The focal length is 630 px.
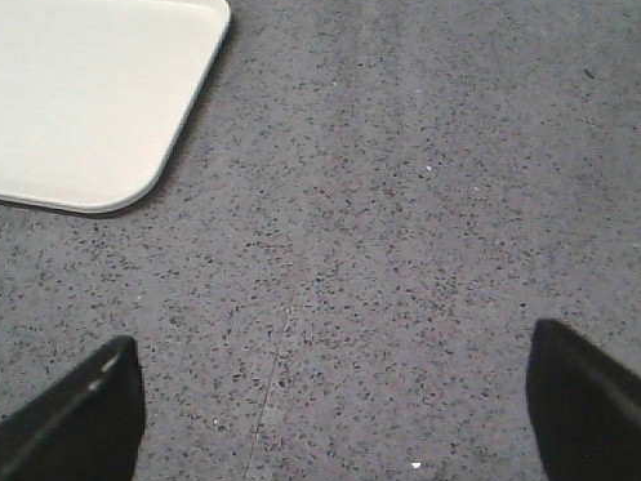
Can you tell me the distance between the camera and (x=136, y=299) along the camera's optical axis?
0.336m

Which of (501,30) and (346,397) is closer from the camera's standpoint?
(346,397)

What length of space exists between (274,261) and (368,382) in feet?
0.282

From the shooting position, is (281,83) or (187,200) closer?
(187,200)

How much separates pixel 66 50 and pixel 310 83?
0.181m

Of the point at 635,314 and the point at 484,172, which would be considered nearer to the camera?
the point at 635,314

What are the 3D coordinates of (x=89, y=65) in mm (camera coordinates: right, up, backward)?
(-165, 125, -452)

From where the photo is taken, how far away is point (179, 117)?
0.404 metres

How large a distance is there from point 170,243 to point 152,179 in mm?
43

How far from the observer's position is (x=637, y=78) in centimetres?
43.4

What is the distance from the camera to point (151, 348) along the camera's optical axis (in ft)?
1.048

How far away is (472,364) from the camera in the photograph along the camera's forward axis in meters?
0.309

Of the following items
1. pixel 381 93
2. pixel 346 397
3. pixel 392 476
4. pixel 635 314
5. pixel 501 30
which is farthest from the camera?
pixel 501 30

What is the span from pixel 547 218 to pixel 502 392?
113 mm

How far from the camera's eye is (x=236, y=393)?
0.997ft

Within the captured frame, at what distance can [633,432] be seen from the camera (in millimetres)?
80

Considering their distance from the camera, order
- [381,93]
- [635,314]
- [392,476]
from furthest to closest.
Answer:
1. [381,93]
2. [635,314]
3. [392,476]

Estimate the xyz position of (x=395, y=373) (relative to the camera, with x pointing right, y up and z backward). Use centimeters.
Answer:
(3.6, -6.4, -30.7)

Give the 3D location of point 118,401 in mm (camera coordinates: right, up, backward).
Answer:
(-32, -25, -102)

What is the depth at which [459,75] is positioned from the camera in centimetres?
44.0

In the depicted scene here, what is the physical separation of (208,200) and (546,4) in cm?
31.7

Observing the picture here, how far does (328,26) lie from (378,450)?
1.059 ft

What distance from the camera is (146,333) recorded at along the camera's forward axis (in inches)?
12.77
